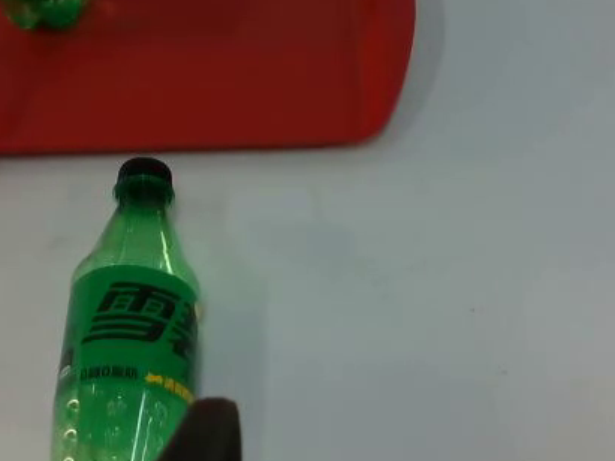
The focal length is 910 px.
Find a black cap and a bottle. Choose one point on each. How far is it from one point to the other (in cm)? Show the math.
Black cap: at (144, 165), depth ≈ 48.0 cm
Bottle: at (127, 362), depth ≈ 37.8 cm
Difference in the image plane ≈ 8.7 cm
Depth difference = 48.0 − 37.8 = 10.2 cm
Distance = √(difference in the image plane² + depth difference²) = √(8.7² + 10.2²) = 13.4 cm
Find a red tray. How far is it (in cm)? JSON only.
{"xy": [247, 20], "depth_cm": 61.1}
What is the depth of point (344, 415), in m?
0.421
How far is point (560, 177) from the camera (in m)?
0.511
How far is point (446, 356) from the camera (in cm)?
43.9
